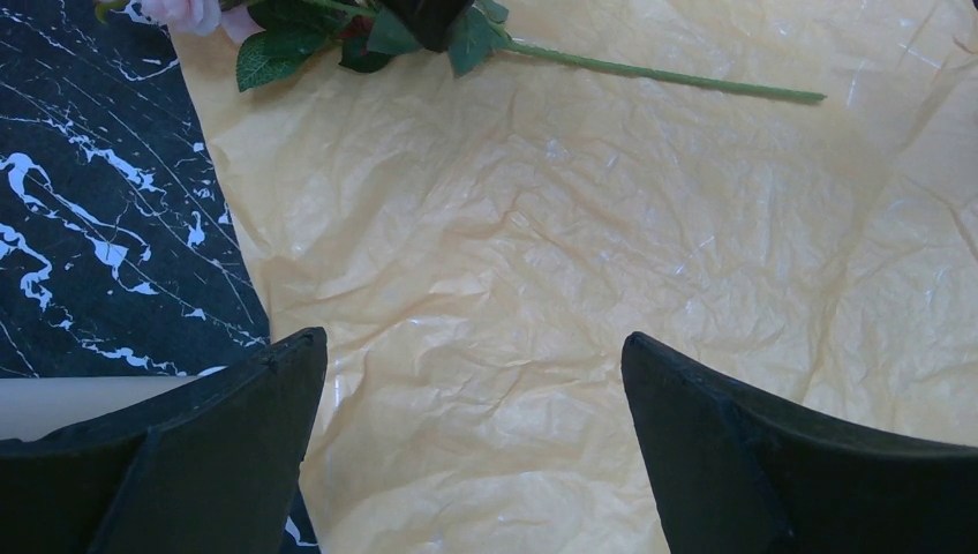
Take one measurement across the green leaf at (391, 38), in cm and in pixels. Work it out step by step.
Real size: about 2.3 cm
Edge pixels: (378, 52), (404, 26)
Size in pixels = sqrt((404 - 378)^2 + (52 - 26)^2) = 37 px
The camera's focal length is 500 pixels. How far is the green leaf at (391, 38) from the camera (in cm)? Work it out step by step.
Distance = focal length * real size / size in pixels = 500 * 2.3 / 37 = 31.1 cm
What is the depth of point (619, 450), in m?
0.294
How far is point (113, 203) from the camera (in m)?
0.292
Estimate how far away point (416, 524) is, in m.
0.278
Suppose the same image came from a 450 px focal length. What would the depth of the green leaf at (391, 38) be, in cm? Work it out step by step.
Distance = focal length * real size / size in pixels = 450 * 2.3 / 37 = 28.0 cm
